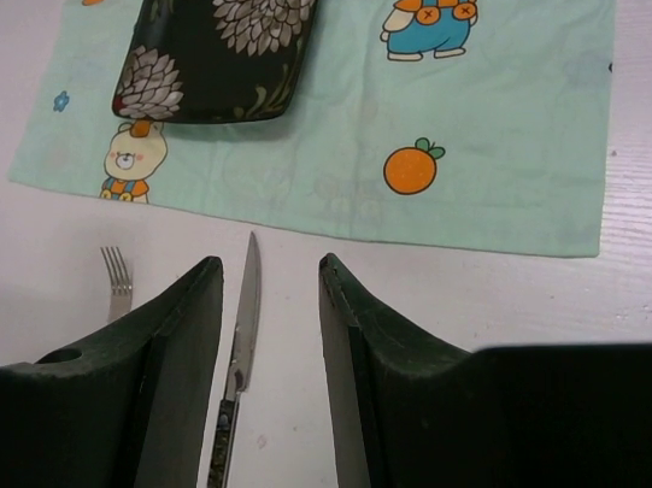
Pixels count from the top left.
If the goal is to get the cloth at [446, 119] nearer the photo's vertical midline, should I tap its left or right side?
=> right
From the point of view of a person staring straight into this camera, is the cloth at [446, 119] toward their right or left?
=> left
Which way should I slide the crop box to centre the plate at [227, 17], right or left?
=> left
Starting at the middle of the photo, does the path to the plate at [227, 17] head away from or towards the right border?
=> away from
